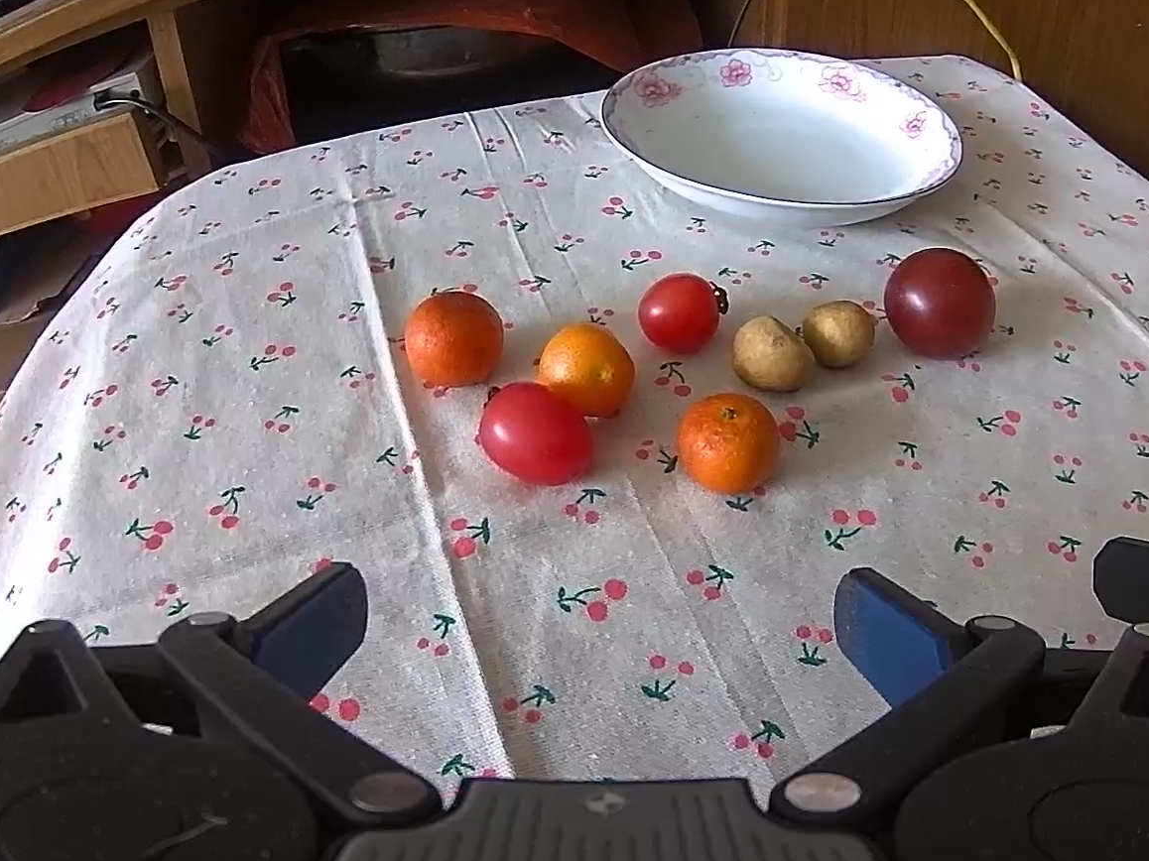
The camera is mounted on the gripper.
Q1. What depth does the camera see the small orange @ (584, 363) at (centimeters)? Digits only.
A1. 22.7

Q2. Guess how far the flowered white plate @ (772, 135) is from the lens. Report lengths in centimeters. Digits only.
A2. 37.9

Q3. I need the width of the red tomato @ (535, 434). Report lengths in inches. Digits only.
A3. 1.4

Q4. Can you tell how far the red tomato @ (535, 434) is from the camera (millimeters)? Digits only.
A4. 212

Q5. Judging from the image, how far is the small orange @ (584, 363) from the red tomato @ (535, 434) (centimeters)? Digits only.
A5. 2.9

